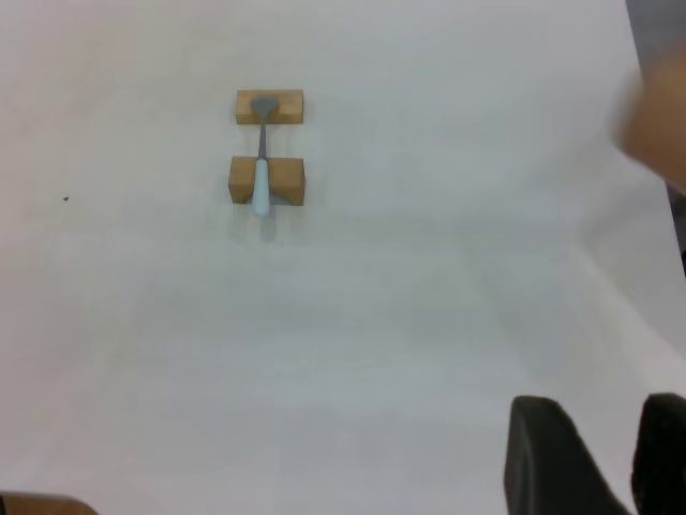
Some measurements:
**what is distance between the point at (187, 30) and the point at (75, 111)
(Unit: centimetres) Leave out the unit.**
13.8

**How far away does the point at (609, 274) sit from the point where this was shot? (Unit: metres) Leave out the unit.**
0.519

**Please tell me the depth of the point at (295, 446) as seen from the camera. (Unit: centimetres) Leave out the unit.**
45.5

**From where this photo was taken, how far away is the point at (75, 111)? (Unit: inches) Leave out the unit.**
23.7

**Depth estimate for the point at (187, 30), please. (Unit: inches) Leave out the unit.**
25.6

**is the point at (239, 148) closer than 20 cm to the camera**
No.

